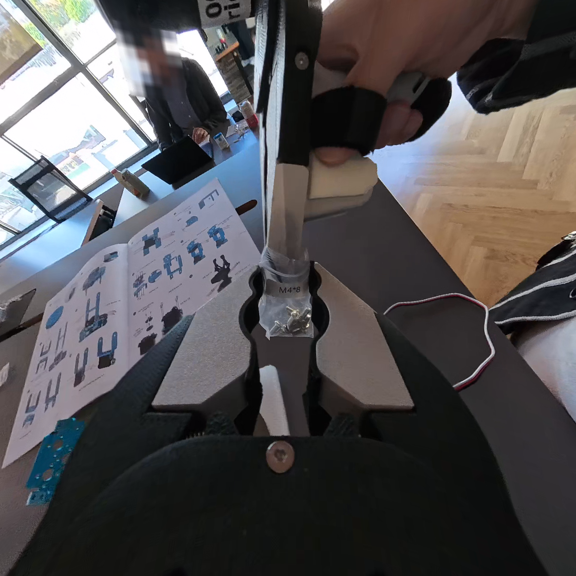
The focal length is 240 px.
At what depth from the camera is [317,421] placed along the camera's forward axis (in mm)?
185

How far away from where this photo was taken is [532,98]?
148 millimetres

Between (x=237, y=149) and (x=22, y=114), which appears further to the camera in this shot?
(x=22, y=114)

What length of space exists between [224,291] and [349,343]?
59mm

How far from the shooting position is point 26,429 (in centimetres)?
31.6

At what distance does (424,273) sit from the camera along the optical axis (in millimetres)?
208

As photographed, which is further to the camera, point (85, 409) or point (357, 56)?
point (85, 409)

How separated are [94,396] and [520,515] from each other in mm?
381

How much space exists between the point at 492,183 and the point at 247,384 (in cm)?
181.9

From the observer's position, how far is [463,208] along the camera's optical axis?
1.34 metres

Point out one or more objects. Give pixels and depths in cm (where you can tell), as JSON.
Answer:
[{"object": "red-white-black wire", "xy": [487, 329]}, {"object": "open instruction booklet", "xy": [124, 311], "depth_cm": 35.2}, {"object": "blue metal plate", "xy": [53, 452], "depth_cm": 21.0}, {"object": "dark table", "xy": [389, 265], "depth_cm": 22.5}]

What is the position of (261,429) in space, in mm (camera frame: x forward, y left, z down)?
(200, 22, 117)

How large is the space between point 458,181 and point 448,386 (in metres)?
1.80

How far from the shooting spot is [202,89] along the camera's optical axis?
160.5 cm

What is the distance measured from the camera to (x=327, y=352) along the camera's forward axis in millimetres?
78

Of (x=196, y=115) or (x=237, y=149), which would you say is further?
(x=196, y=115)

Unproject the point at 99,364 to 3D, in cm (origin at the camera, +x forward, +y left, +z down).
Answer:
(30.5, 23.8, 9.6)

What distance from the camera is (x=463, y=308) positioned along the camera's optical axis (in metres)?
0.18
